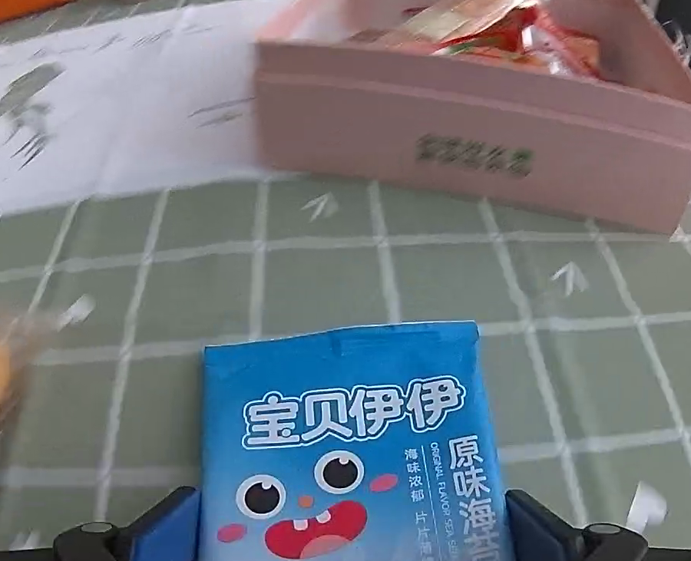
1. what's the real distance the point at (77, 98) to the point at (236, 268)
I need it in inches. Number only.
8.9
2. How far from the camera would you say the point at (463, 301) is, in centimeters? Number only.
21.1
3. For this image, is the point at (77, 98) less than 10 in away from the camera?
no
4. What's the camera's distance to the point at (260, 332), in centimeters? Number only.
20.2
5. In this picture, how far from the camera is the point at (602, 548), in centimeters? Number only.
7.7
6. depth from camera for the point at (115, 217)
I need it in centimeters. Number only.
25.2
